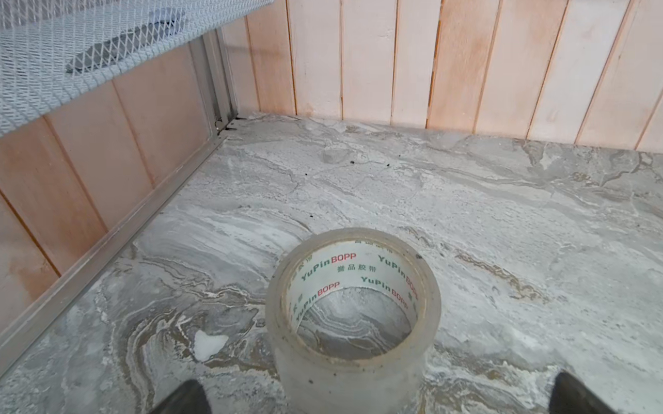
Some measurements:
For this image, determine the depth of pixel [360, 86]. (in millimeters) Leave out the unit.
441

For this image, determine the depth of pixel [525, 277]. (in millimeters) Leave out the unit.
248

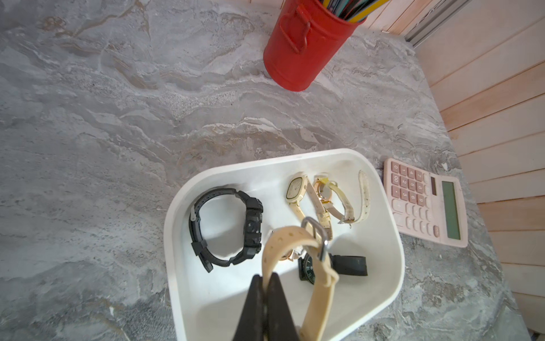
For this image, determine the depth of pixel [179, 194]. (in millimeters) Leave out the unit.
147

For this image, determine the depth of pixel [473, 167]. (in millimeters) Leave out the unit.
474

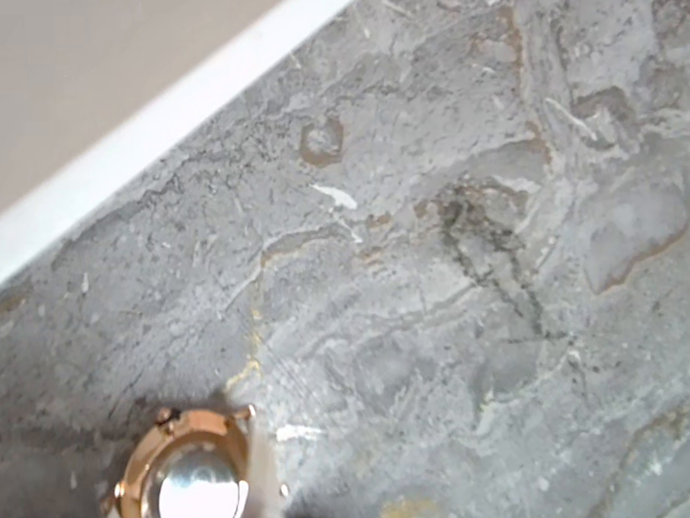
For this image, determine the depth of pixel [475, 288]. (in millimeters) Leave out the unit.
182

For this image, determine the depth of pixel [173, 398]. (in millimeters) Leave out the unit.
133

